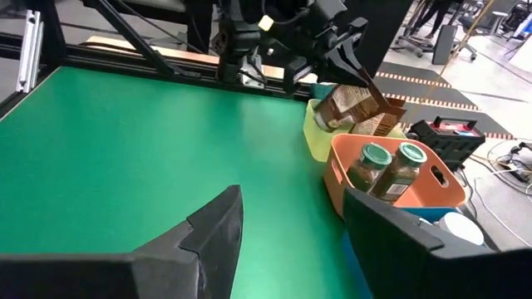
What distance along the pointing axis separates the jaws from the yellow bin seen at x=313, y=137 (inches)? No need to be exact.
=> 16 in more.
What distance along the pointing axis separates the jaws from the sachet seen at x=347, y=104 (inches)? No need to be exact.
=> 14 in more.
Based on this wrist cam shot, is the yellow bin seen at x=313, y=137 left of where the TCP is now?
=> No.
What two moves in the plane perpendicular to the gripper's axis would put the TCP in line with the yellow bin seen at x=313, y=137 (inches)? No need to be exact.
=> Go 3 in to the right and 4 in down.
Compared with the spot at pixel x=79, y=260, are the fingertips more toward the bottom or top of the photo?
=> The fingertips are closer to the top edge than the spot at pixel x=79, y=260.
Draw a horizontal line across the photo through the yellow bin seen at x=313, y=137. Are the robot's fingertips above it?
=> No.
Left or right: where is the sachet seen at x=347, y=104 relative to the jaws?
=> right
